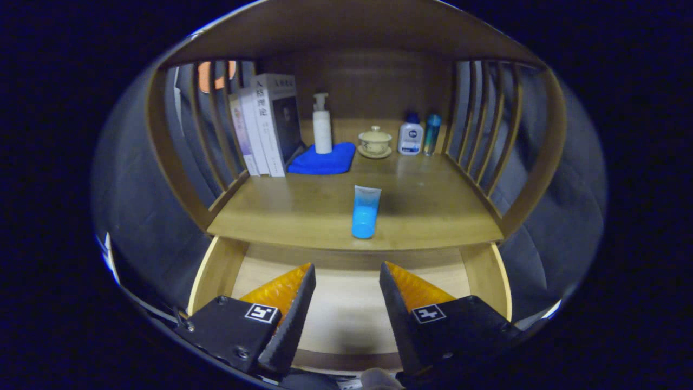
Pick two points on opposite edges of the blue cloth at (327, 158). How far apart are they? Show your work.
Actual size ≈ 13.9 cm
Endpoints: (293, 161), (352, 157)
Size in pixels = √((352 - 293)² + (161 - 157)²) = 59 px
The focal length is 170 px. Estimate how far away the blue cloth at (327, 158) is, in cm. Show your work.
Distance = focal length × actual size / size in pixels = 170 × 13.9 / 59 = 40.1 cm
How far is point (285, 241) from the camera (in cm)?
22.5
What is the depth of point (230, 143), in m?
0.297
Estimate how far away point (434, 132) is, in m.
0.410
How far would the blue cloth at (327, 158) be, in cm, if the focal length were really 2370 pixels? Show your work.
Distance = focal length × actual size / size in pixels = 2370 × 13.9 / 59 = 558.4 cm
